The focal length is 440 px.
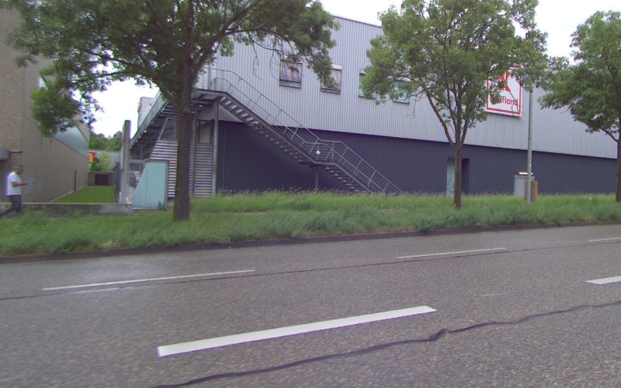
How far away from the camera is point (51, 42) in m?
10.1

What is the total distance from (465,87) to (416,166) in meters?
13.7

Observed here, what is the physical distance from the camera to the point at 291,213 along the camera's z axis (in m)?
12.8

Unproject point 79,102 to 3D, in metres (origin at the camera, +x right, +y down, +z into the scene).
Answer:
(-7.01, -2.73, 14.34)

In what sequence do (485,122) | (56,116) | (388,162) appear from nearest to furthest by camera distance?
1. (56,116)
2. (388,162)
3. (485,122)

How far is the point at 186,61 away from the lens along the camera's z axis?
1234 cm

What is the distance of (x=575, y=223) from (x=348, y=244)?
9.95 metres

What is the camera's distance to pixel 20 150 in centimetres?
2412

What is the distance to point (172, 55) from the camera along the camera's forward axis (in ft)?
40.5

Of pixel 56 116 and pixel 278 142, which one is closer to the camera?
pixel 56 116

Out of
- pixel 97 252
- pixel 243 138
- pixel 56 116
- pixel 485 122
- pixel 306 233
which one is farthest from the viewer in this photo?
pixel 485 122

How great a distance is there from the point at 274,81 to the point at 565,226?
17.4 m

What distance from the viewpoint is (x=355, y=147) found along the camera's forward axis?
2832 centimetres

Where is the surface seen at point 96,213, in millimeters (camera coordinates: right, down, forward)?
(-5988, 512, 13326)

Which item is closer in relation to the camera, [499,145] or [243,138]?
[243,138]

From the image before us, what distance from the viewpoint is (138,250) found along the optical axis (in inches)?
402

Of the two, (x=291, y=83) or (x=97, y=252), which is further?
(x=291, y=83)

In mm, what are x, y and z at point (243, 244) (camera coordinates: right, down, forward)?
(-1595, 1167, 11083)

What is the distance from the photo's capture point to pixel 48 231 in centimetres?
1010

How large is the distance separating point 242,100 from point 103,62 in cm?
1123

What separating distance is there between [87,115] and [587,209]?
18.4 m

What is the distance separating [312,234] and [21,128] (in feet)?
64.9

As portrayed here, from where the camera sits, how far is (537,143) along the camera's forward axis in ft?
114
